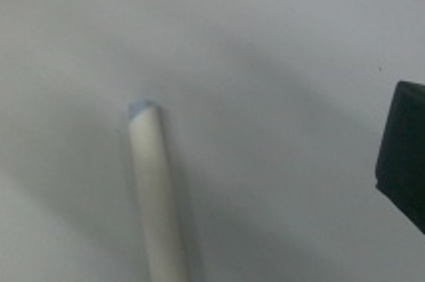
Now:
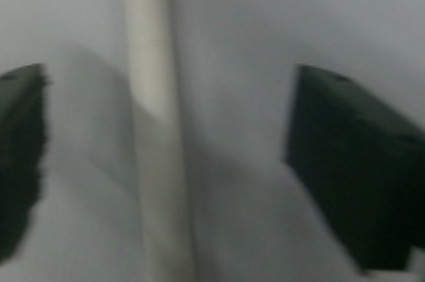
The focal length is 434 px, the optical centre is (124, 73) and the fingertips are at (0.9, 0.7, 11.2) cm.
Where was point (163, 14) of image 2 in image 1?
[161, 151]
